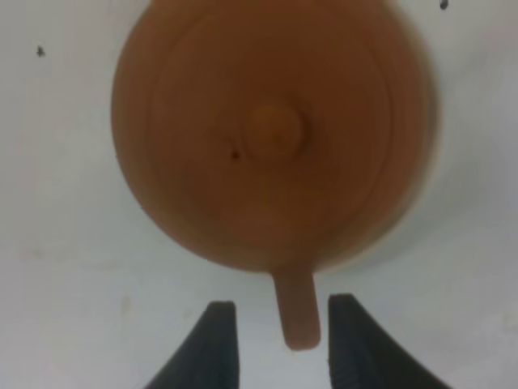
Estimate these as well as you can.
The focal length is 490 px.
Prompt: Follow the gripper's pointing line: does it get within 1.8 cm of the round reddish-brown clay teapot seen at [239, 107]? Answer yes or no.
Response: no

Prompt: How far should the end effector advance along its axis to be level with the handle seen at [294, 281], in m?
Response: 0.063

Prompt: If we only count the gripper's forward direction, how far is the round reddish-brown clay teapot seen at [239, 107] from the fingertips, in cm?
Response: 6.9

